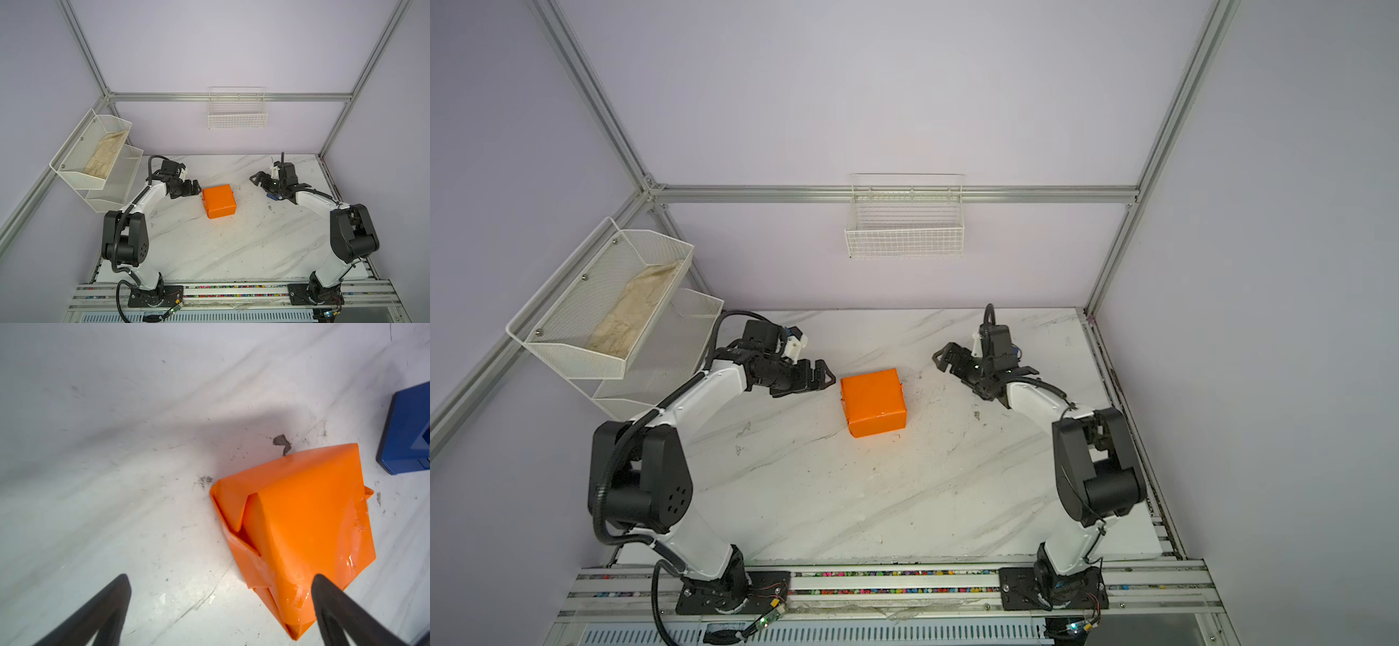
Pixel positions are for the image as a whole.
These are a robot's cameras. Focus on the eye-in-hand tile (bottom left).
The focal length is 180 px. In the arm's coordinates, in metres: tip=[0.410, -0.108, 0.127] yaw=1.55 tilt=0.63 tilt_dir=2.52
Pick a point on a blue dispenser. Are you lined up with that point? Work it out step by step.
Blue dispenser: pixel (410, 427)
Where the gripper would land, going straight down: (181, 537)
Error right in the picture ≈ 0.394 m
Error up in the picture ≈ 0.150 m
Picture right, in the arm's axes = (cos(yaw), sin(yaw)) = (cos(1.55), sin(1.55)) = (0.021, 1.000)
Picture up, in the arm's axes = (-sin(yaw), cos(yaw)) = (-1.000, 0.021)
Move = error right × picture right + error up × picture up = 0.394 × (0.021, 1.000) + 0.150 × (-1.000, 0.021) = (-0.142, 0.397) m
Target = tip + move = (0.410, -0.108) + (-0.142, 0.397) = (0.268, 0.289) m
Length of the move = √((-0.142)² + 0.397²) = 0.422 m
Lined up (within 0.02 m)? 0.422 ≥ 0.02, so no
